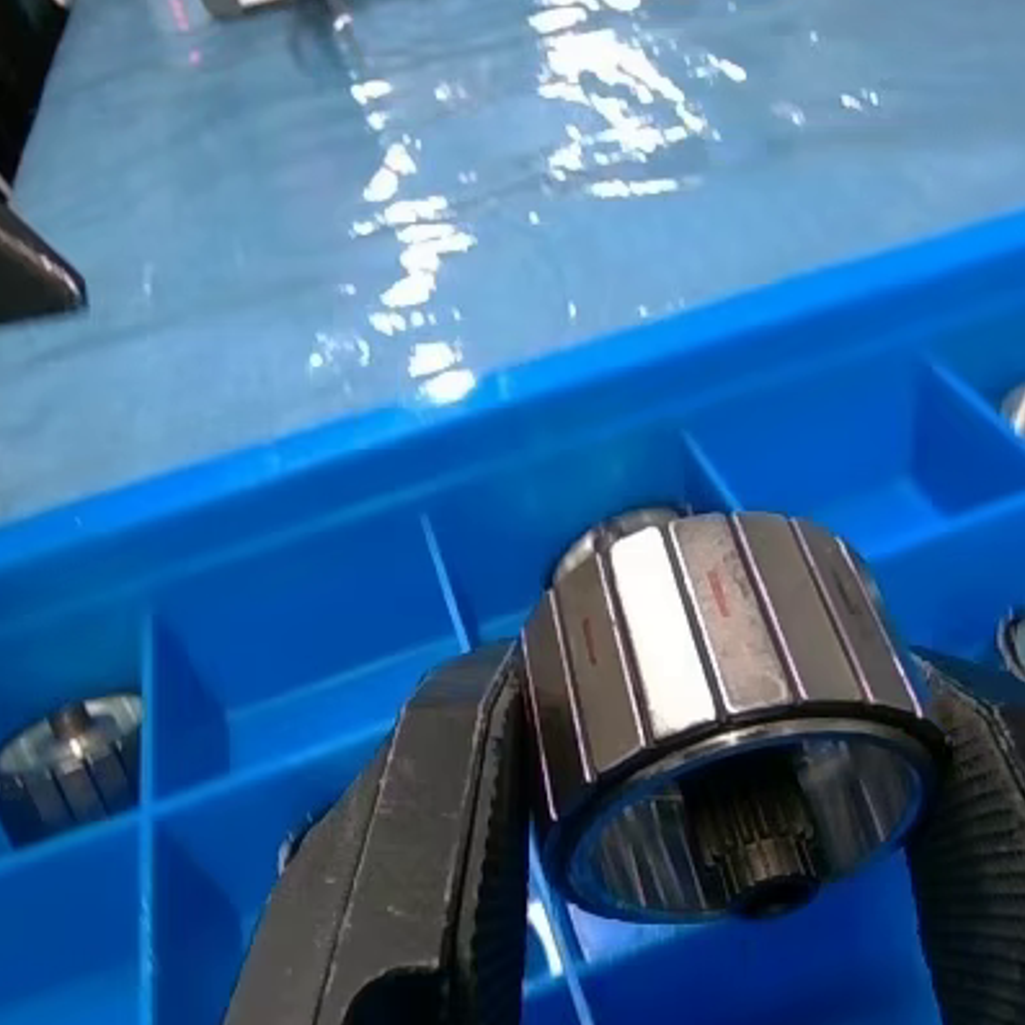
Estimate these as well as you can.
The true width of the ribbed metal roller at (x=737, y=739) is 3.1 cm.
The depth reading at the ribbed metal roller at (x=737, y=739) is 7.3 cm.
